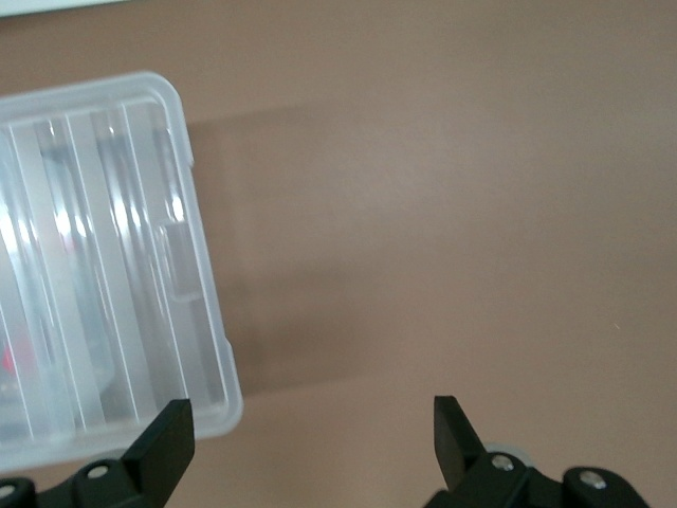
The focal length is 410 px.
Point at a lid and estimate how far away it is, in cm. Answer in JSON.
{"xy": [111, 327], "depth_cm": 48.3}
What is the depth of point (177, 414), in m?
0.136
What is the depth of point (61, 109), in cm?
44.8
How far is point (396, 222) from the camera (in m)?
0.615
